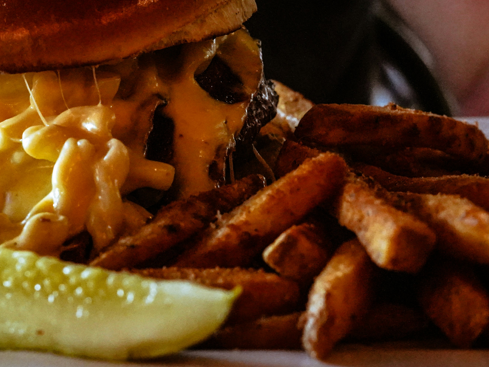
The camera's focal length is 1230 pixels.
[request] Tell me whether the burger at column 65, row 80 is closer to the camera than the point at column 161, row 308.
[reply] No
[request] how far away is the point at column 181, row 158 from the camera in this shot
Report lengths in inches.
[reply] Around 14.0 inches
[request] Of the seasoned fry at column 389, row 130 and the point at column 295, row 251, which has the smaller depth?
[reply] The point at column 295, row 251
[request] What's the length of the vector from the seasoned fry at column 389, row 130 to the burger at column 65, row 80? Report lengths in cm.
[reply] Around 9.4 centimetres
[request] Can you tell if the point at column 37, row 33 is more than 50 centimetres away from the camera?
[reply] No
